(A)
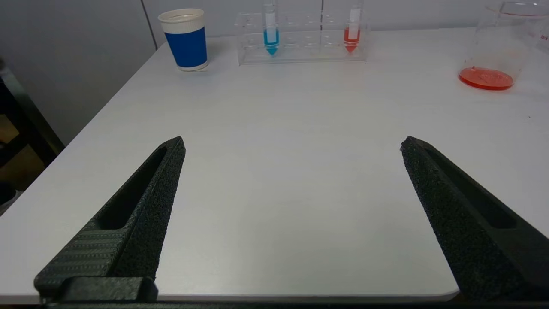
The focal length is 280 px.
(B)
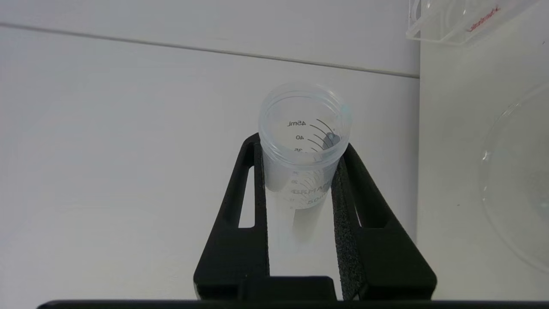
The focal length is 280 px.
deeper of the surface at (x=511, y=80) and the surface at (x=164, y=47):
surface at (x=164, y=47)
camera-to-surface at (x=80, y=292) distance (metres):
0.34
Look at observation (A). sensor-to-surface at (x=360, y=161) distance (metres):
0.31
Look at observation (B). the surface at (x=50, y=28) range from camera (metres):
0.39
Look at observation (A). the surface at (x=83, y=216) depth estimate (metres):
0.27
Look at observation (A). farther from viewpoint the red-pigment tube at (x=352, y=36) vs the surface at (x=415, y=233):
red-pigment tube at (x=352, y=36)
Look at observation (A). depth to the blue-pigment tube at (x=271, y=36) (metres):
0.50
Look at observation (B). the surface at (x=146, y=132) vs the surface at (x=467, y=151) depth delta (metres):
0.07
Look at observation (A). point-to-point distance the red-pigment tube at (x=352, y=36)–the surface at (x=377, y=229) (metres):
0.37
